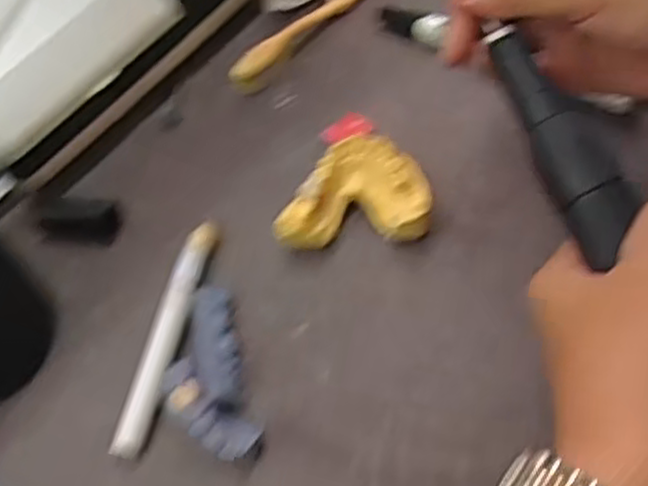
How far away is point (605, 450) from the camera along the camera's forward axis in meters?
0.226

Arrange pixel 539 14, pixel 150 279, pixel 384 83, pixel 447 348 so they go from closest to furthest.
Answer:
1. pixel 539 14
2. pixel 447 348
3. pixel 150 279
4. pixel 384 83

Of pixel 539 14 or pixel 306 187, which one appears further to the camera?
pixel 306 187

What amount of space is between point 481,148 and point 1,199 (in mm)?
237

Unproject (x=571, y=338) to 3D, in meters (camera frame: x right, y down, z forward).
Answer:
(0.078, 0.030, 0.239)

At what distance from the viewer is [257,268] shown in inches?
14.11

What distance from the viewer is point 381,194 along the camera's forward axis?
35.0 cm

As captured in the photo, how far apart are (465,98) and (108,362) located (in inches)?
8.35

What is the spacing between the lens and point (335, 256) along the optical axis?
1.157 ft

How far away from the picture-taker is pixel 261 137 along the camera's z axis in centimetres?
40.3

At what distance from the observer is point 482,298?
32.7cm

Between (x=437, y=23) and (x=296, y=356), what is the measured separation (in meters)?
0.193

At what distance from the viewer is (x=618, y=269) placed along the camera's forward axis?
24.7 cm

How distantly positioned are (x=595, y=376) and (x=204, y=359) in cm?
16.0

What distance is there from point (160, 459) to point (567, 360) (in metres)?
0.167

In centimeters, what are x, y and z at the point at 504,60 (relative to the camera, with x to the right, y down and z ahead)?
(7.0, -7.0, 28.7)

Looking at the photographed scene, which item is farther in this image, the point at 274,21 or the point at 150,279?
the point at 274,21

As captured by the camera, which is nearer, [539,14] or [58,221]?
[539,14]

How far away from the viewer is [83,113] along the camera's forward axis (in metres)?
0.383

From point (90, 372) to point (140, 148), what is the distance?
12.3cm

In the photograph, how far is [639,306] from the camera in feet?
0.762

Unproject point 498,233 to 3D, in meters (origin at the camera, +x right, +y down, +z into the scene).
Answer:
(0.079, -0.004, 0.339)

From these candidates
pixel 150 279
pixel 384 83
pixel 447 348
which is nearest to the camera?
pixel 447 348
